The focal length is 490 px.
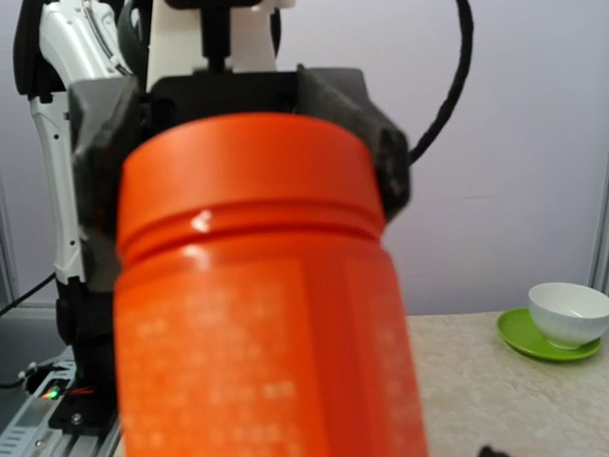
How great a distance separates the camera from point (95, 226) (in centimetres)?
8.0

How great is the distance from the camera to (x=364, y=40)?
665 millimetres

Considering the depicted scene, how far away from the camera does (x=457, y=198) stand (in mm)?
743

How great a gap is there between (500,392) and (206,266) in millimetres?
568

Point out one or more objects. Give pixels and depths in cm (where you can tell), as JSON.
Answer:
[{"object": "white bowl", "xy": [569, 312]}, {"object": "green saucer", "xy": [528, 335], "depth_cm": 65.7}]

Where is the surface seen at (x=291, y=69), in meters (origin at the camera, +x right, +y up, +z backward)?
(-0.012, 0.227, -0.672)

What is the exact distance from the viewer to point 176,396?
0.061 m

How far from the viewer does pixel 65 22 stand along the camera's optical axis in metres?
0.353

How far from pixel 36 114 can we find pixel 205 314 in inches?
18.40

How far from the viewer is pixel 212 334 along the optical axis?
0.061 metres

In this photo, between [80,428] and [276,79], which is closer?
[276,79]

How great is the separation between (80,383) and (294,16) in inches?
21.84

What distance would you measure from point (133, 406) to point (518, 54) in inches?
30.28

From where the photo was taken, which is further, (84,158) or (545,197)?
(545,197)

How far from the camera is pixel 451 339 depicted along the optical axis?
66.3 cm

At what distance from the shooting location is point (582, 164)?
739 mm

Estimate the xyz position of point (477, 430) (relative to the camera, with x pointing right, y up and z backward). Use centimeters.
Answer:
(18.7, -21.3, -47.4)

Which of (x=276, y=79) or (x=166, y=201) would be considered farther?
(x=276, y=79)
